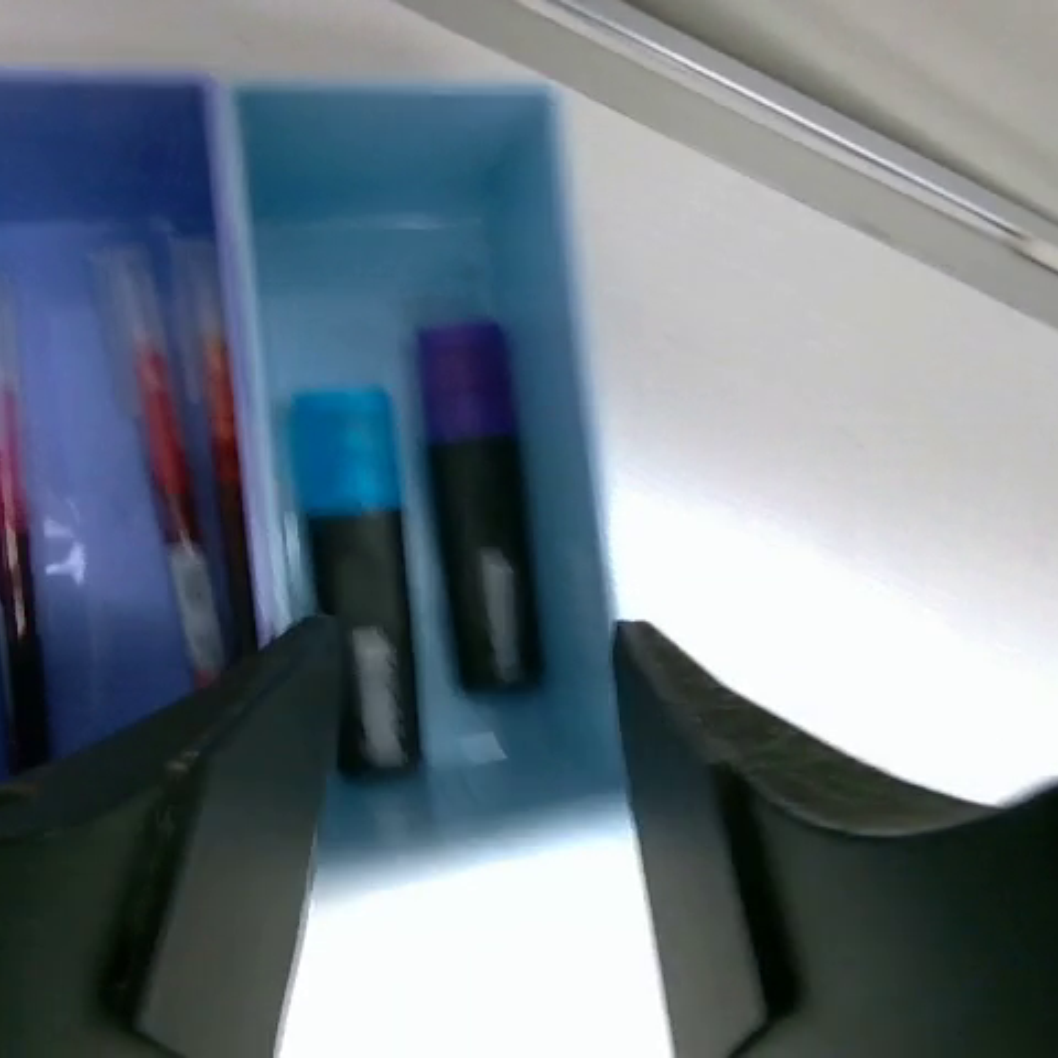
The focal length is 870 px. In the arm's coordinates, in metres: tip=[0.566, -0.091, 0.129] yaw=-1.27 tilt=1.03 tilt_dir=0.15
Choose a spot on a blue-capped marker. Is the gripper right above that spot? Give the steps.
Blue-capped marker: pixel (360, 574)
Spot straight below the gripper: (408, 640)
Offset right in the image ≈ -0.013 m
Offset up in the image ≈ 0.018 m
Image right, in the arm's axes = (cos(yaw), sin(yaw)) = (cos(-1.27), sin(-1.27)) = (0.296, -0.955)
Image up, in the arm's axes = (-sin(yaw), cos(yaw)) = (0.955, 0.296)
Move = offset right · image right + offset up · image up = -0.013 · (0.296, -0.955) + 0.018 · (0.955, 0.296) = (0.013, 0.018) m
Goal = tip + move = (0.566, -0.091) + (0.013, 0.018) = (0.579, -0.073) m
Distance to move = √(0.013² + 0.018²) = 0.022 m
Lined up (within 0.02 m)? 0.022 ≥ 0.02, so no
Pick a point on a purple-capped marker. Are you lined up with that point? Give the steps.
Purple-capped marker: pixel (477, 508)
Spot straight below the gripper: (408, 640)
Offset right in the image ≈ 0.019 m
Offset up in the image ≈ 0.036 m
Image right, in the arm's axes = (cos(yaw), sin(yaw)) = (cos(-1.27), sin(-1.27)) = (0.296, -0.955)
Image up, in the arm's axes = (-sin(yaw), cos(yaw)) = (0.955, 0.296)
Move = offset right · image right + offset up · image up = 0.019 · (0.296, -0.955) + 0.036 · (0.955, 0.296) = (0.040, -0.007) m
Goal = tip + move = (0.566, -0.091) + (0.040, -0.007) = (0.606, -0.098) m
Distance to move = √(0.040² + (-0.007)²) = 0.041 m
Lined up (within 0.02 m)? 0.041 ≥ 0.02, so no
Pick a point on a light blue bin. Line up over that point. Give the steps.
Light blue bin: pixel (395, 166)
Spot straight below the gripper: (408, 640)
Offset right in the image ≈ -0.008 m
Offset up in the image ≈ 0.119 m
Image right, in the arm's axes = (cos(yaw), sin(yaw)) = (cos(-1.27), sin(-1.27)) = (0.296, -0.955)
Image up, in the arm's axes = (-sin(yaw), cos(yaw)) = (0.955, 0.296)
Move = offset right · image right + offset up · image up = -0.008 · (0.296, -0.955) + 0.119 · (0.955, 0.296) = (0.111, 0.043) m
Goal = tip + move = (0.566, -0.091) + (0.111, 0.043) = (0.677, -0.048) m
Distance to move = √(0.111² + 0.043²) = 0.119 m
Lined up before the move (within 0.02 m)? 0.119 ≥ 0.02, so no
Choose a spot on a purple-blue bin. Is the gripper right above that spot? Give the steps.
Purple-blue bin: pixel (42, 155)
Spot straight below the gripper: (408, 640)
Offset right in the image ≈ -0.090 m
Offset up in the image ≈ 0.109 m
Image right, in the arm's axes = (cos(yaw), sin(yaw)) = (cos(-1.27), sin(-1.27)) = (0.296, -0.955)
Image up, in the arm's axes = (-sin(yaw), cos(yaw)) = (0.955, 0.296)
Move = offset right · image right + offset up · image up = -0.090 · (0.296, -0.955) + 0.109 · (0.955, 0.296) = (0.077, 0.118) m
Goal = tip + move = (0.566, -0.091) + (0.077, 0.118) = (0.643, 0.027) m
Distance to move = √(0.077² + 0.118²) = 0.141 m
Lined up (within 0.02 m)? 0.141 ≥ 0.02, so no
